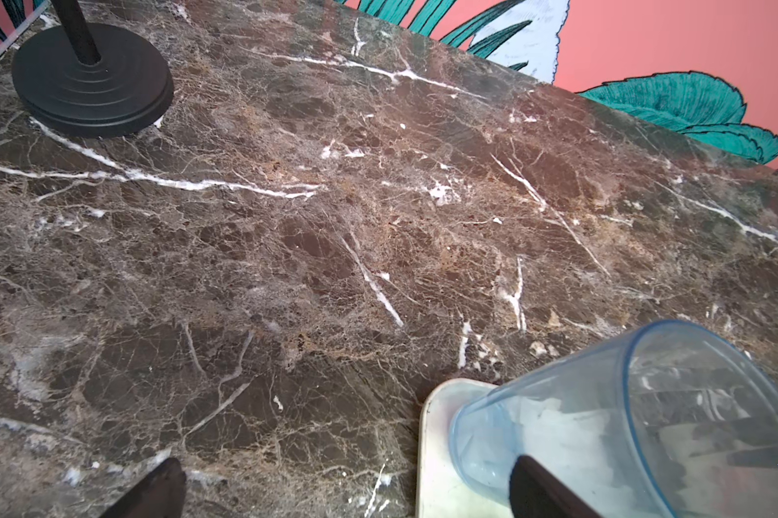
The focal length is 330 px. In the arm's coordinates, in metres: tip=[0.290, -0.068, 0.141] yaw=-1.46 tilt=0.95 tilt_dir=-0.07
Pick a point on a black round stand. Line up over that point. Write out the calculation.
Black round stand: at (92, 80)
Going straight down, the gripper lands at: (289, 470)
Error right in the image ≈ -0.175 m
Error up in the image ≈ 0.259 m
Image right, in the arm's axes = (cos(yaw), sin(yaw)) = (cos(-1.46), sin(-1.46)) = (0.111, -0.994)
Image up, in the arm's axes = (-sin(yaw), cos(yaw)) = (0.994, 0.111)
Move = error right × image right + error up × image up = -0.175 × (0.111, -0.994) + 0.259 × (0.994, 0.111) = (0.238, 0.203) m
Target = tip + move = (0.290, -0.068) + (0.238, 0.203) = (0.528, 0.135) m
Distance to move = √(0.238² + 0.203²) = 0.313 m
Already lined up (within 0.02 m)? 0.313 ≥ 0.02, so no
